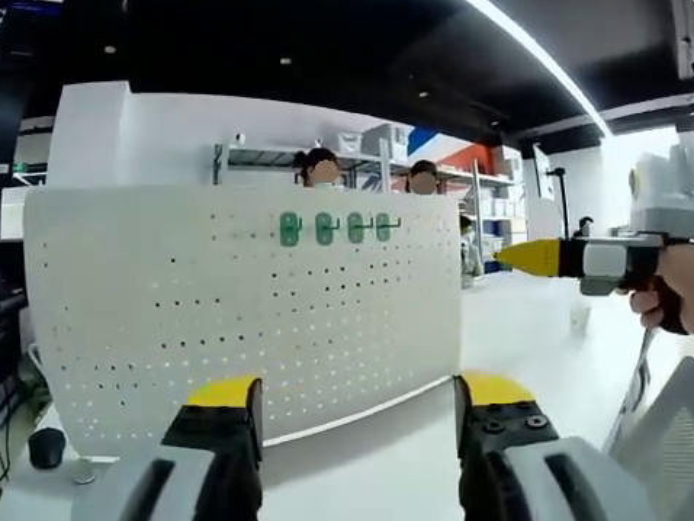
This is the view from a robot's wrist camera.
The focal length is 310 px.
(1) Check which of the white pegboard mounting plate at <241, 317> and the point at <587, 167> is farther from the camera.
Solution: the point at <587, 167>
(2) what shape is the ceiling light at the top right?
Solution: a long thin strip
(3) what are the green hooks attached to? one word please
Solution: pegboard
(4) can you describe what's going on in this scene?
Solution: a gripper with yellow-tipped jaws is facing a big white board full of small holes, with some green hooks mounted near the top. behind it there are a few people and metal shelves with boxes, in a bright room with a black ceiling. on the right, a hand is holding another device with a yellow tip.
